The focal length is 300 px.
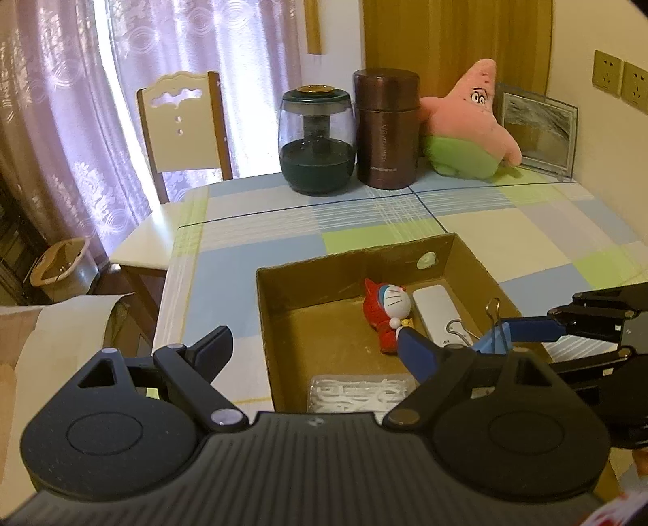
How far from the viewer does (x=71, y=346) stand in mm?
566

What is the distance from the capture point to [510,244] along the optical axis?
0.368 metres

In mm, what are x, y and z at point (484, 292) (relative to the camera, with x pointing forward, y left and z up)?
(263, -167, -35)

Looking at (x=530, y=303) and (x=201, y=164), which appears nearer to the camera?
(x=530, y=303)

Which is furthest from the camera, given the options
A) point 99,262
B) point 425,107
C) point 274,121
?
point 99,262

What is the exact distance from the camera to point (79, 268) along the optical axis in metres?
1.215

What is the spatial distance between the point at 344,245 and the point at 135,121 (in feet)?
4.074

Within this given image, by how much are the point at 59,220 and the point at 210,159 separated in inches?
43.90

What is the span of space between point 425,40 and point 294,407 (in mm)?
595

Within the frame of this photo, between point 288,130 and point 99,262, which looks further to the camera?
point 99,262

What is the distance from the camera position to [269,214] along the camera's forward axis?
0.450m

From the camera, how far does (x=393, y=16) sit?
38.4 cm

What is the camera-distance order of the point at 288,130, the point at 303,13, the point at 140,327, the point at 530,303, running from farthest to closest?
1. the point at 140,327
2. the point at 303,13
3. the point at 288,130
4. the point at 530,303

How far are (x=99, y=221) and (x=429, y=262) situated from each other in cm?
165.7

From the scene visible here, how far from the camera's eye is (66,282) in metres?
1.133

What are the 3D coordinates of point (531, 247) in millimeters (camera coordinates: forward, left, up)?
(359, -314, 13)

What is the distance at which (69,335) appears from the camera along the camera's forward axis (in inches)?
23.25

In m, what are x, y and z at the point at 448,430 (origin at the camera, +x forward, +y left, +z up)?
(0.052, -0.028, -0.037)

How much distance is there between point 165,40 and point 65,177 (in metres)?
0.861

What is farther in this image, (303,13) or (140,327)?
(140,327)

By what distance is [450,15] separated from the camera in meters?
0.383

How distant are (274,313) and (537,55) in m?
0.782

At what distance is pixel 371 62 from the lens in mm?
440
